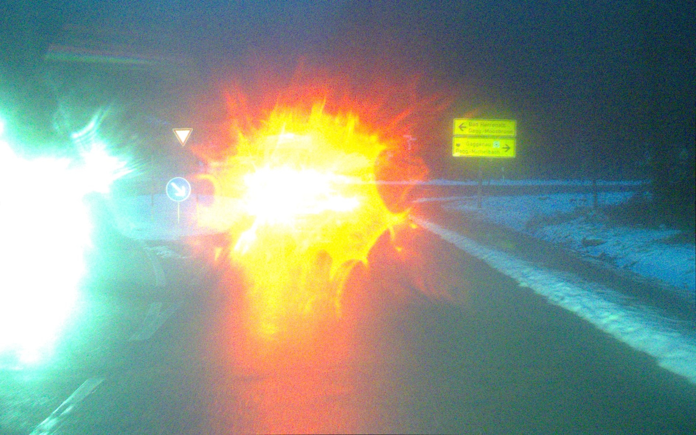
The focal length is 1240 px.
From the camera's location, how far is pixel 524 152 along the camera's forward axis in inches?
1713

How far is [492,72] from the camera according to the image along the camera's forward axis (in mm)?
43452

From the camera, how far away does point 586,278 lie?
696 inches

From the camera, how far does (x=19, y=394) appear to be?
8.91 m

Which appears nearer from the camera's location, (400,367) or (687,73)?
(400,367)

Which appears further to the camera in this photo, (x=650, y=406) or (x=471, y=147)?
(x=471, y=147)

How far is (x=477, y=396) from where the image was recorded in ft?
28.9

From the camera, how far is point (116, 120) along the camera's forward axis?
99.6 ft

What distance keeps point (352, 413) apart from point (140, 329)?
4894 millimetres

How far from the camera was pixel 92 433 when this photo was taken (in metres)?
7.48

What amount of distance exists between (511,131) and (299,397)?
117 ft

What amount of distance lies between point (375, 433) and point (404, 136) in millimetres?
36644

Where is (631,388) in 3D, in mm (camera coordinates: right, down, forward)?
(2083, 1273, 9063)

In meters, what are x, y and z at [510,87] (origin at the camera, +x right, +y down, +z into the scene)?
(5.75, -4.35, 43.45)

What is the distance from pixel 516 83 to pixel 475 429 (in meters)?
36.6

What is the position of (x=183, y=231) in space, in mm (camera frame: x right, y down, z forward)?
(-4014, 449, 30718)

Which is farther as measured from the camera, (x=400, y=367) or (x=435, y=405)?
(x=400, y=367)

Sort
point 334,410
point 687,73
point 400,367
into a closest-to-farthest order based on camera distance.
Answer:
1. point 334,410
2. point 400,367
3. point 687,73

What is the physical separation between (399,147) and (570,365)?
34.0 meters

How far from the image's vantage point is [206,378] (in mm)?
9494

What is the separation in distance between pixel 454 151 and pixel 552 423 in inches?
1425

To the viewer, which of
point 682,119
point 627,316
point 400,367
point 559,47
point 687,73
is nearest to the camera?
point 400,367

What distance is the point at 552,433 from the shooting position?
7472mm
